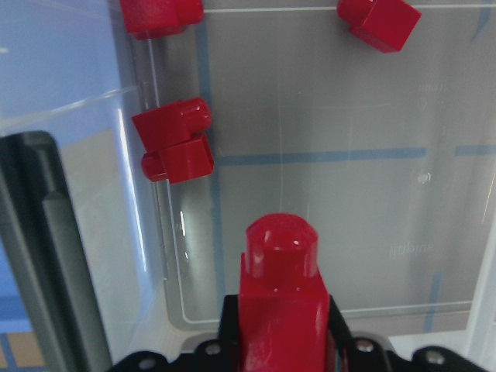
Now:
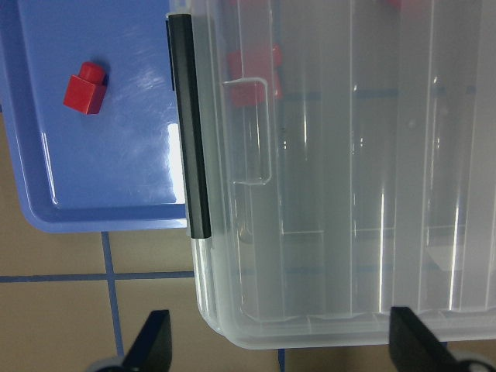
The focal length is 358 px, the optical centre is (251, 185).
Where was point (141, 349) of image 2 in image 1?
on the gripper
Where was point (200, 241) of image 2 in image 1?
out of view
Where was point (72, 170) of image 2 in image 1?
out of view
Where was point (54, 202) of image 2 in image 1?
out of view
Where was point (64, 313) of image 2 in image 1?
out of view
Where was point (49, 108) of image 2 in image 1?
out of view
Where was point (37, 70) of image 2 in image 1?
out of view
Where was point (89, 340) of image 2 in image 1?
out of view
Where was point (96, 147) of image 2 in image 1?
out of view
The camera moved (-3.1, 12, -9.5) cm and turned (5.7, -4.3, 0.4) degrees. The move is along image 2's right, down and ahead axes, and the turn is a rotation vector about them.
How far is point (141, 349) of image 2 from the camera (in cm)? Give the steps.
In image 1: it moves with the camera, so can't triangulate
Estimated depth ≈ 11.6 cm
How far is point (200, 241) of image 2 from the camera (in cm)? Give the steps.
In image 1: out of view, so can't triangulate
Estimated depth ≈ 30.2 cm
